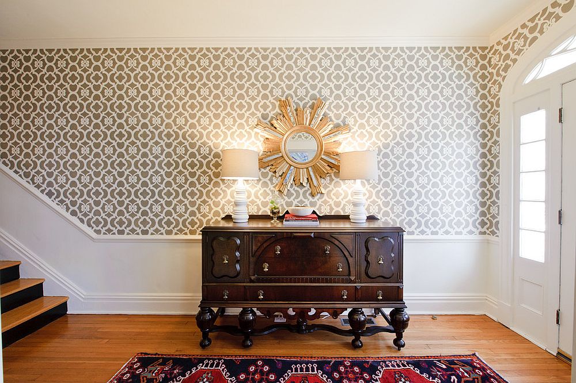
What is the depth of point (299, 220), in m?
2.658
